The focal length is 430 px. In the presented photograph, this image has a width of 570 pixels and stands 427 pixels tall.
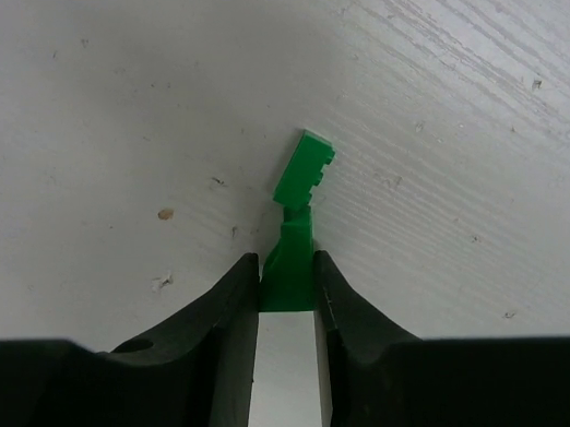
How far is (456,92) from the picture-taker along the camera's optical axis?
128 millimetres

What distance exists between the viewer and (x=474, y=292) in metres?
0.153

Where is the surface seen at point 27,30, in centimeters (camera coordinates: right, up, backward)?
(-7.7, 5.5, -13.0)

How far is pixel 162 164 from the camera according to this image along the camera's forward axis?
14.3 cm

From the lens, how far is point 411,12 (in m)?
0.121

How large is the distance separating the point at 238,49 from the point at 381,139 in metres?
0.052

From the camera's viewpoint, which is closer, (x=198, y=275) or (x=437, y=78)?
(x=437, y=78)

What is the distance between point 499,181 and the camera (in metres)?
0.137

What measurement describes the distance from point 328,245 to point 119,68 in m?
0.088

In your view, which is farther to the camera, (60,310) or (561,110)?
(60,310)

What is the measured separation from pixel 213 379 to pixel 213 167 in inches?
3.17

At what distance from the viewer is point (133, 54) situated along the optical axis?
0.131m

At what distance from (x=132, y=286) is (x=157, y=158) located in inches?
1.99

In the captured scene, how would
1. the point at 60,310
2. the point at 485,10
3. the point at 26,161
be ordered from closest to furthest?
1. the point at 485,10
2. the point at 26,161
3. the point at 60,310

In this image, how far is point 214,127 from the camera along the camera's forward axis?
0.137m

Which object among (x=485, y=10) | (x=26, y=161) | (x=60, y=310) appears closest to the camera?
(x=485, y=10)

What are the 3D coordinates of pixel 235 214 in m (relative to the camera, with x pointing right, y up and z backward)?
(-0.017, 0.000, -0.148)

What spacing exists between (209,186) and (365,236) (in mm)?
55

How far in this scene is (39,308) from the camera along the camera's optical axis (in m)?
0.168

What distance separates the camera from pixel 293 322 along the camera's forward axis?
16.2cm

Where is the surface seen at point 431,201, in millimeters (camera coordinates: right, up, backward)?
(49, 4, -141)

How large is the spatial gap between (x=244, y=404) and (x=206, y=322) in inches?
1.41
